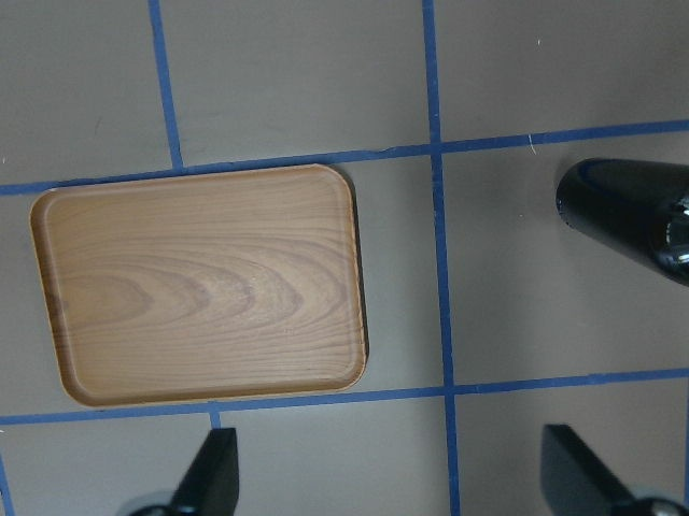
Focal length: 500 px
1. how far is the tray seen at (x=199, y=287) off the gripper centerline, left or right?
6.2 inches left
2. Please estimate how far the tray lies ahead of the gripper tips along its pointing axis.
around 13.1 inches
